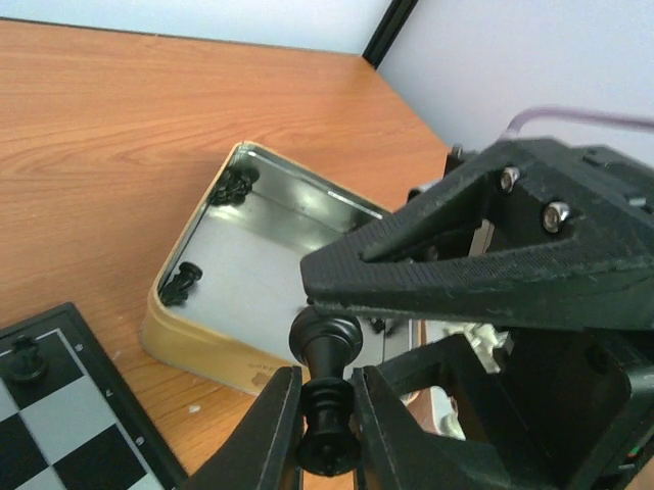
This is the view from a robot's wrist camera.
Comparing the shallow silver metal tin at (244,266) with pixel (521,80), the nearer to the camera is the shallow silver metal tin at (244,266).
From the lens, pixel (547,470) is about 4.8 inches away.
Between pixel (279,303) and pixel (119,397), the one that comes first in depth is pixel (119,397).
